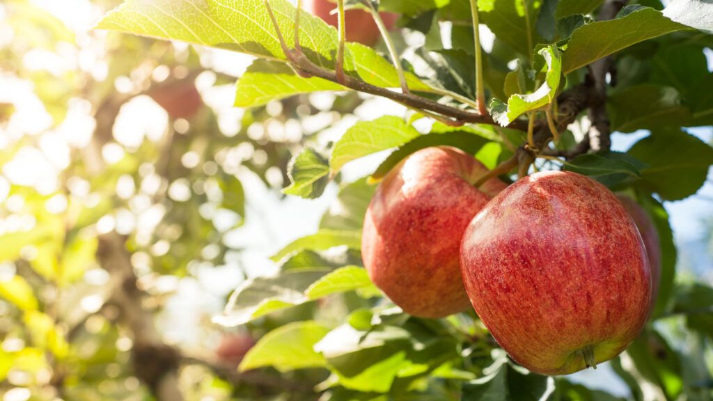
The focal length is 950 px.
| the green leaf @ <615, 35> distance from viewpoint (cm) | 40 |
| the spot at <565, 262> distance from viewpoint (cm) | 39 |
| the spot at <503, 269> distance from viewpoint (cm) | 40 |
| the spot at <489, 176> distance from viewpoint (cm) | 48 |
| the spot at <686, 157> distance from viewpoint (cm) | 52 |
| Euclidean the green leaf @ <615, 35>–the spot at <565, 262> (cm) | 10 |
